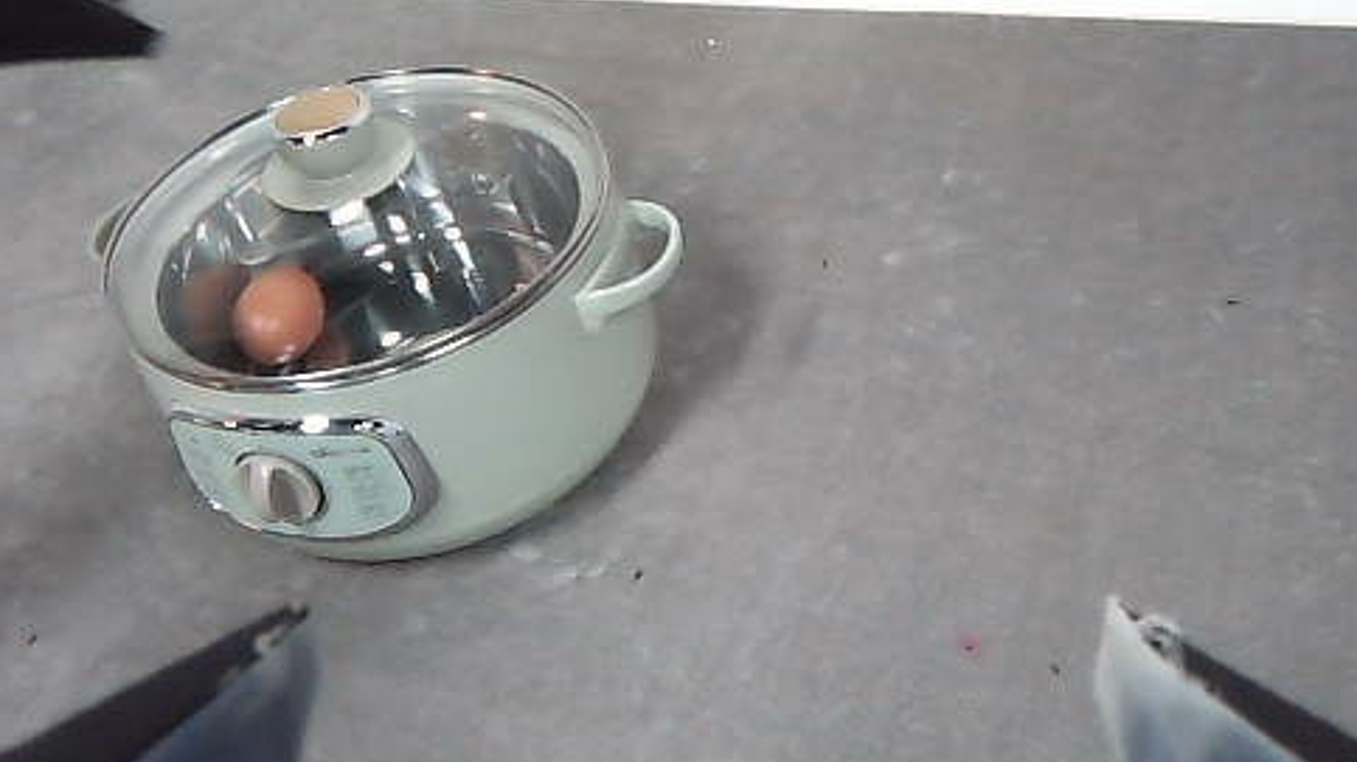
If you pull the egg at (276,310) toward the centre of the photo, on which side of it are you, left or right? right
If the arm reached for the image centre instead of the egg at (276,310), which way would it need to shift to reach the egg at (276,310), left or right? left
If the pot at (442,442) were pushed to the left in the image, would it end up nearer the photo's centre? no
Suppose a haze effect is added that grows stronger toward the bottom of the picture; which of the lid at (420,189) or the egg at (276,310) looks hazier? the egg
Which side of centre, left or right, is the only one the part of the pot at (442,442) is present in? left
